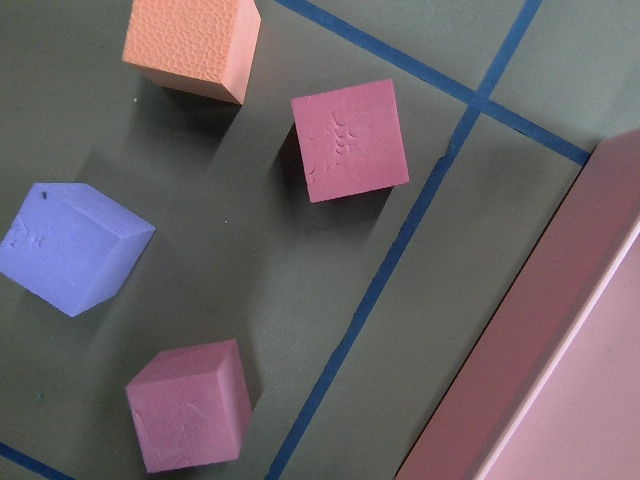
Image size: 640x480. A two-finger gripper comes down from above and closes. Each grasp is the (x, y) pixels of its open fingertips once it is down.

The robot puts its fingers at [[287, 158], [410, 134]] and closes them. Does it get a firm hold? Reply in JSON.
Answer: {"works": true}

